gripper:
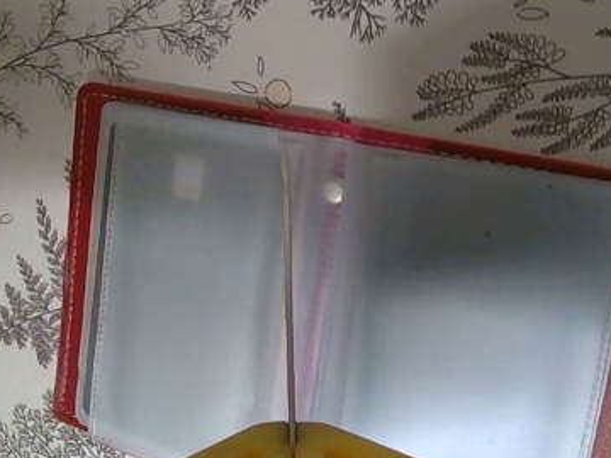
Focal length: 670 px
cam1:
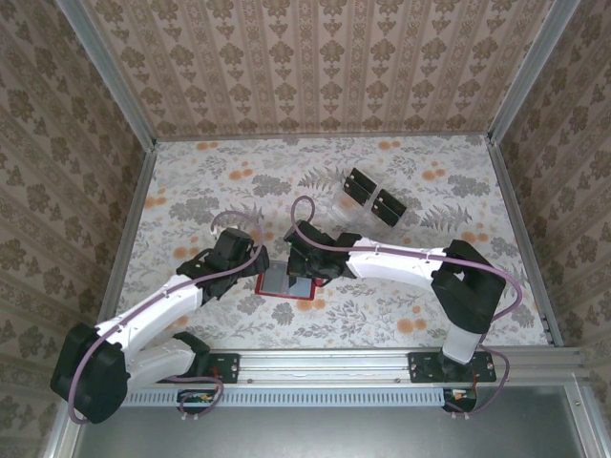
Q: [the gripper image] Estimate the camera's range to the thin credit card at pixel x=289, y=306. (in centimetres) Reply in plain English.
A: It's 16.7 cm away.
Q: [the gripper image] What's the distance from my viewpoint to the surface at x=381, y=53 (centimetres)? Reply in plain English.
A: Roughly 15.3 cm from the viewpoint.
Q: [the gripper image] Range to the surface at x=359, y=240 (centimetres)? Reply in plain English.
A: Its depth is about 16.1 cm.
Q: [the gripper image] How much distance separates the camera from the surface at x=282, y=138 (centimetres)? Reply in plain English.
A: Roughly 16.6 cm.
